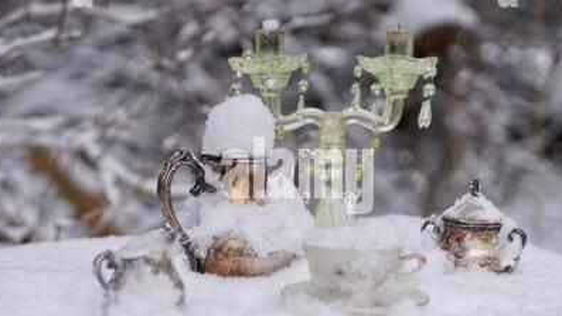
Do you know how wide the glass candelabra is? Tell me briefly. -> roughly 23 cm
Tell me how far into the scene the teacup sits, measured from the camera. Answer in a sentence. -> It's roughly 98 cm from the lens.
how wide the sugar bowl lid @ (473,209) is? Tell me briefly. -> 6 cm
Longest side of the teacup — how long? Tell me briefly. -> Somewhere around 11 cm.
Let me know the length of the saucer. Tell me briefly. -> About 14 cm.
